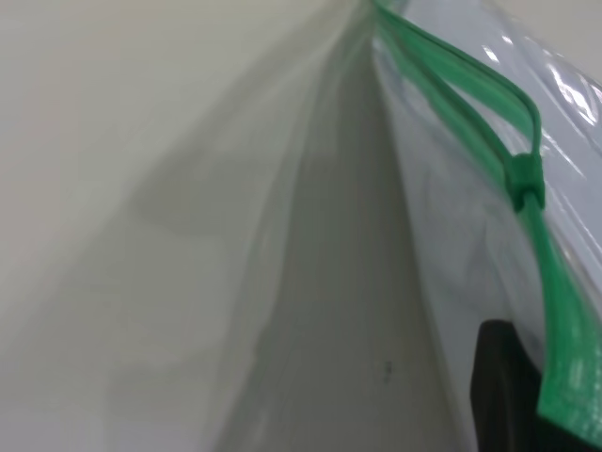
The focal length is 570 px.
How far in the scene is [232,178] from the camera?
0.241m

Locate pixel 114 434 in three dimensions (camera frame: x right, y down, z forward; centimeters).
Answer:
(-5.8, 6.1, 17.6)

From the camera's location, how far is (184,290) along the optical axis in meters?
0.205

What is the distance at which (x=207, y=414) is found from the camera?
0.189 m

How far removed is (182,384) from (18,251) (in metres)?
0.068

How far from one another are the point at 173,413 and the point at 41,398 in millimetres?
39

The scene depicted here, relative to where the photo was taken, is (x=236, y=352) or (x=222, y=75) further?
(x=222, y=75)

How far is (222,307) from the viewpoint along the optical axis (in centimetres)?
20.8

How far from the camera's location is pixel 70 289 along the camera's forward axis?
7.67 inches

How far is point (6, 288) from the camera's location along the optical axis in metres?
0.182

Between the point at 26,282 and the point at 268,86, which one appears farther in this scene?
the point at 268,86

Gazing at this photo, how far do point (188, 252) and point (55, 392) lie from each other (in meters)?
0.064

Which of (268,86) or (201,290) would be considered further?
(268,86)

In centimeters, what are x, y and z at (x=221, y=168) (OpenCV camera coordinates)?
(-3.6, -2.7, 24.1)

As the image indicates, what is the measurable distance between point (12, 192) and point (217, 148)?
0.267 ft

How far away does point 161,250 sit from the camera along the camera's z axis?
0.209 metres

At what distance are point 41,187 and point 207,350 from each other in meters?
0.080

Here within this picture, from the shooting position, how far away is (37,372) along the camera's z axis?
0.576ft

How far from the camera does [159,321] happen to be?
197 millimetres

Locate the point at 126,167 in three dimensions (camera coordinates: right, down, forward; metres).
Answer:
(-0.070, -0.025, 0.224)
